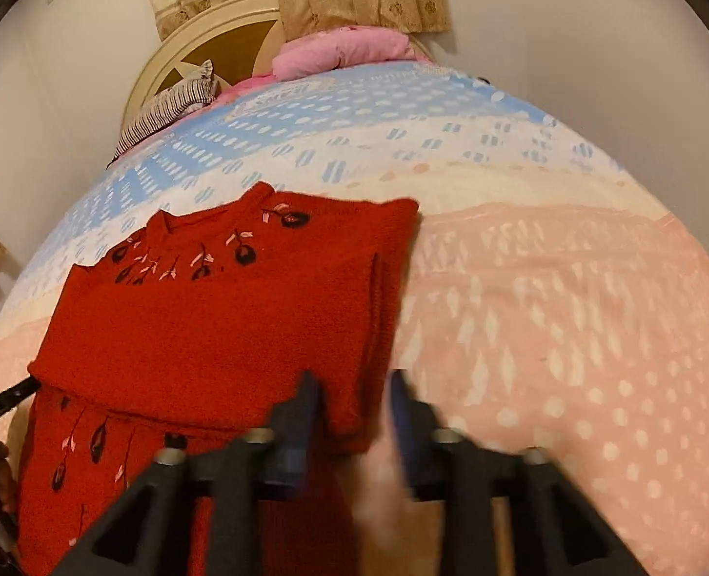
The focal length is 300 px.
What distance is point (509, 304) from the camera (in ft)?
0.502

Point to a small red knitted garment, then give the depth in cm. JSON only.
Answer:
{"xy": [210, 326], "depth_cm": 15.8}

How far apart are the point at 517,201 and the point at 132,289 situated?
0.342m

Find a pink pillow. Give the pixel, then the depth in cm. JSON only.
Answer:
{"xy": [342, 53], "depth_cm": 85.3}

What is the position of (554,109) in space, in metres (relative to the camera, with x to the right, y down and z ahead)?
(1.102, -1.006, 1.167)

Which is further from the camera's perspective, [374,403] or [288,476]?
[374,403]

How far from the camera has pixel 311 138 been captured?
37.2 centimetres

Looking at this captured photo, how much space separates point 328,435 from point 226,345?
0.075m

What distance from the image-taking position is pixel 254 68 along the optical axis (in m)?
1.216

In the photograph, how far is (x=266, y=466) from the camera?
0.211 ft

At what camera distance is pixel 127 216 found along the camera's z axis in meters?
0.384

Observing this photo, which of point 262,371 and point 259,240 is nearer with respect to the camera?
point 262,371

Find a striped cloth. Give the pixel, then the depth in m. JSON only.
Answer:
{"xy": [171, 107], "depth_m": 1.074}

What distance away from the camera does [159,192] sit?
0.405 metres

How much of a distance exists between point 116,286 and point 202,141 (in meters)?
0.477

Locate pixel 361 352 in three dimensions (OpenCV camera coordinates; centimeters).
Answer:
(0.3, 2.6, 11.8)

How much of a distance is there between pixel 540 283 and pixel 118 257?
42.8 cm

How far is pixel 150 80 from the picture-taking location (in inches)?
44.18

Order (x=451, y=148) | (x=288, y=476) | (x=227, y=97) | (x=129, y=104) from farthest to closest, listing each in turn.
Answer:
(x=129, y=104)
(x=227, y=97)
(x=451, y=148)
(x=288, y=476)

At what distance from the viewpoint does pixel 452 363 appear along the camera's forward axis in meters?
0.138

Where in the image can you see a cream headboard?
[191, 43]

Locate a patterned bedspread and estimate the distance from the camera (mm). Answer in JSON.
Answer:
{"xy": [566, 307], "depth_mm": 142}
